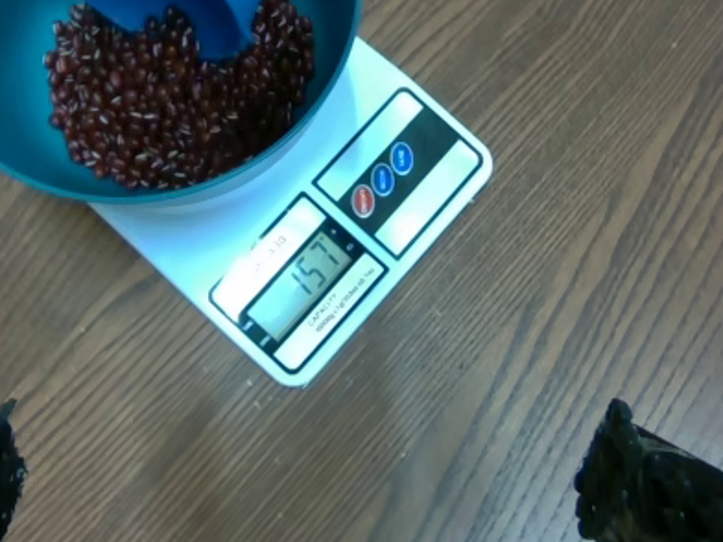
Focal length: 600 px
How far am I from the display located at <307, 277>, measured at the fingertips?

18.7 centimetres.

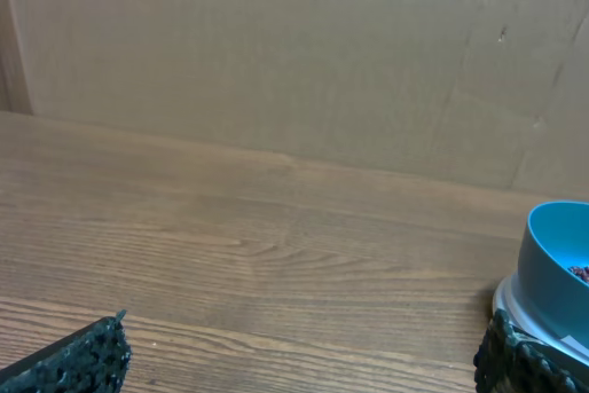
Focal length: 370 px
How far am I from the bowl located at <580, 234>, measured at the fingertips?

37.1 centimetres.

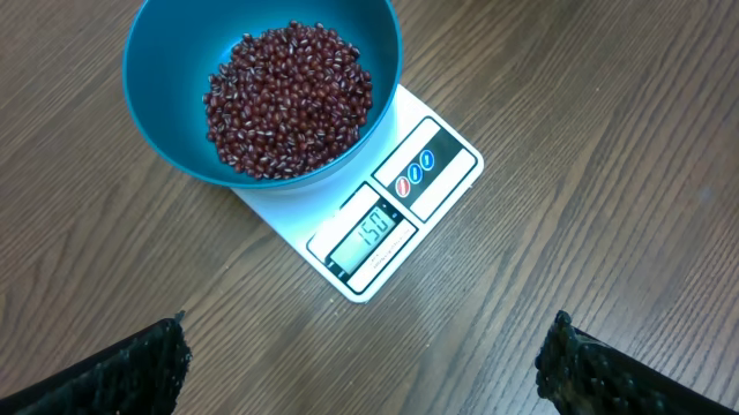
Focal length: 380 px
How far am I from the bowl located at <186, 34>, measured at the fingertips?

26.0 centimetres.

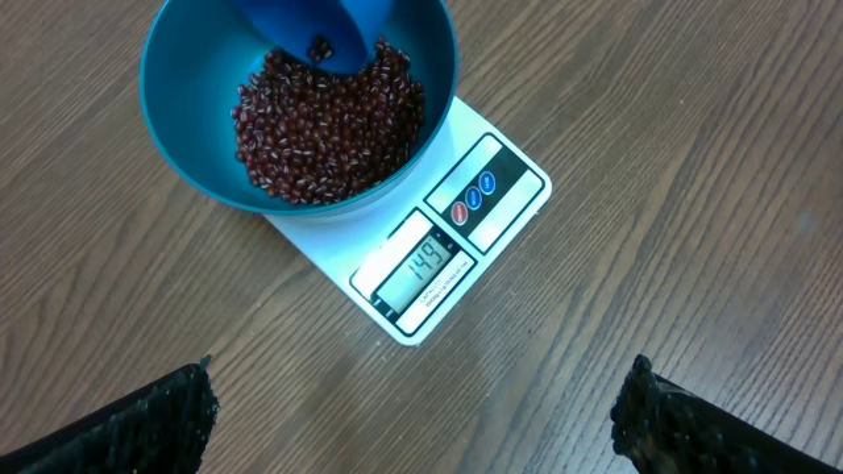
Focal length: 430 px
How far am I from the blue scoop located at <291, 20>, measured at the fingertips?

24.8 centimetres.

